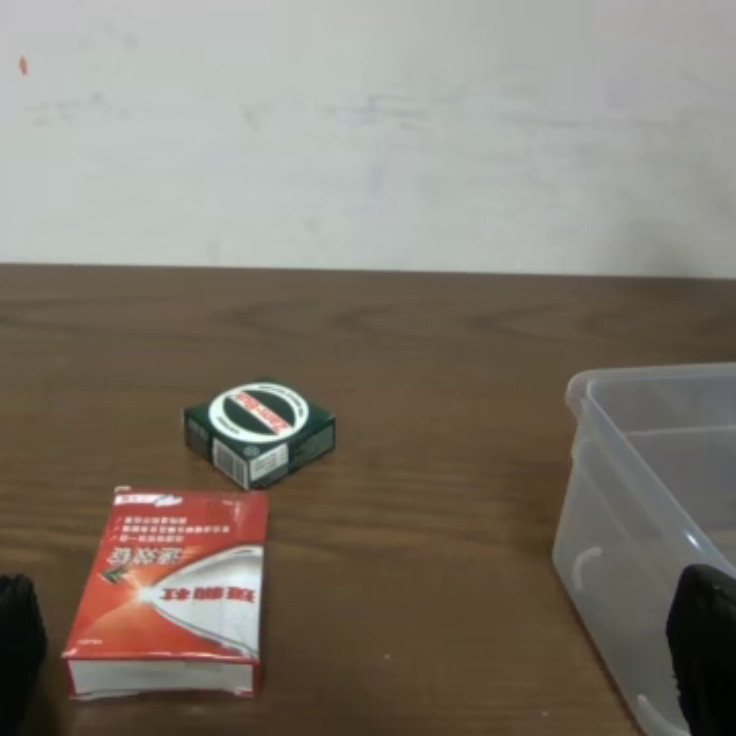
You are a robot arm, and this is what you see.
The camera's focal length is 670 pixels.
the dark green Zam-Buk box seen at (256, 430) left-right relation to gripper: left
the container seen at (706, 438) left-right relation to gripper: right
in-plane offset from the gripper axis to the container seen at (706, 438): right by 6.8 inches, down by 3.8 inches
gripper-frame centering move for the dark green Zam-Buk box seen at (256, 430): left by 1.8 inches, down by 4.6 inches
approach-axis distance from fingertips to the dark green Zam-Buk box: 9.5 inches
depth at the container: 12.4 inches
